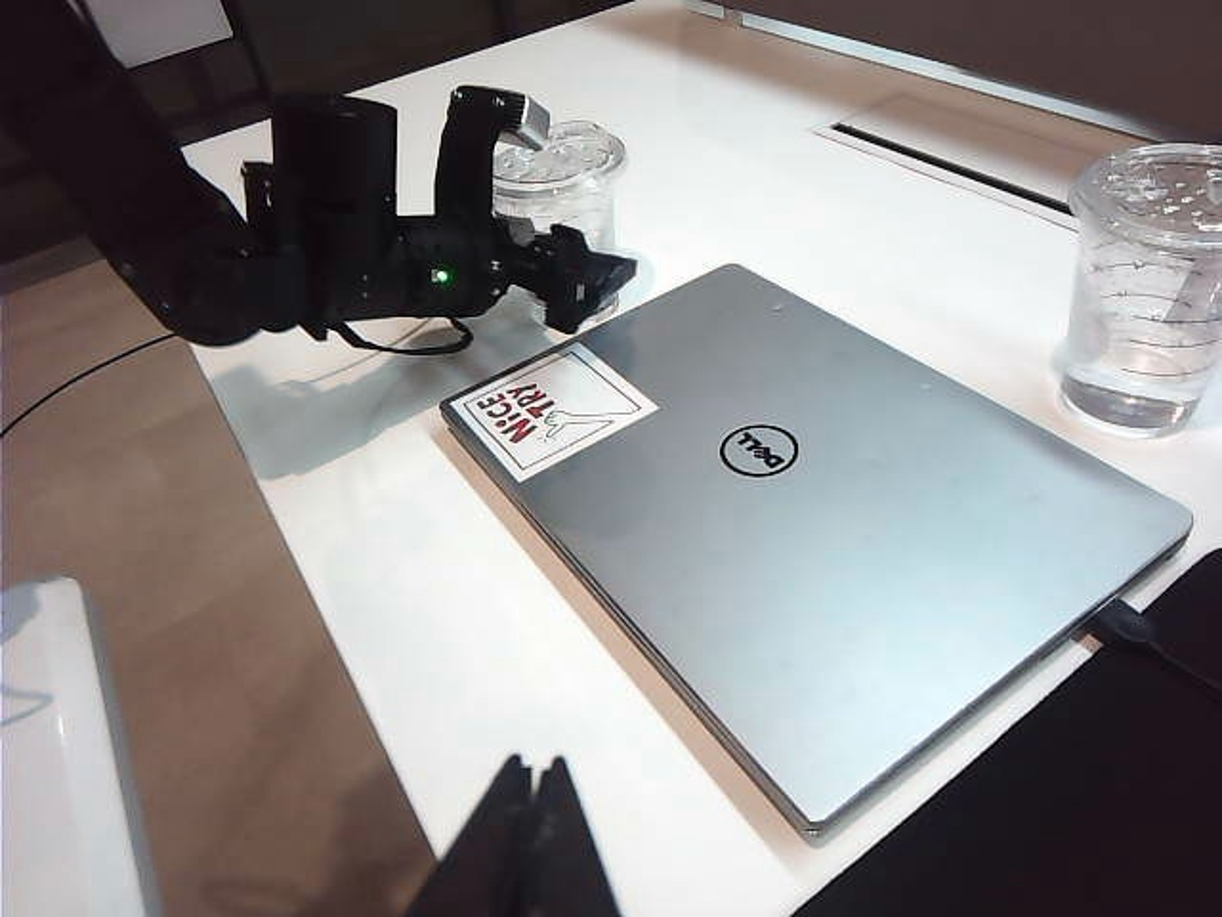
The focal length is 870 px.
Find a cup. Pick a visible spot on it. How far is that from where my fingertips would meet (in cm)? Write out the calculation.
Where the fingertips would meet: at (540, 794), depth ≈ 9.6 cm
Cup: at (1142, 342), depth ≈ 41.7 cm
Forward = object depth − fingertip depth = 41.7 − 9.6 = 32.1 cm
Right of the fingertips ≈ 25.8 cm
Down from the fingertips ≈ -9.1 cm
Straight-line distance = √(forward² + right² + down²) = √(32.1² + 25.8² + (-9.1)²) = 42.2 cm
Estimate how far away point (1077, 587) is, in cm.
37.0
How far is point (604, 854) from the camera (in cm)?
32.6
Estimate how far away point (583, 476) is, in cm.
45.9
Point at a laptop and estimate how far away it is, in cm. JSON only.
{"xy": [829, 535], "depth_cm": 40.7}
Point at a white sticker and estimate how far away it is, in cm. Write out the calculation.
Pixel: (537, 415)
Edge pixels: (485, 442), (617, 374)
Size in pixels = √((617 − 485)² + (442 − 374)²) = 148 px
Physical size ≈ 9.0 cm
Distance from the camera = focal length × physical size ÷ size in pixels = 870 × 9.0 ÷ 148 = 52.9 cm
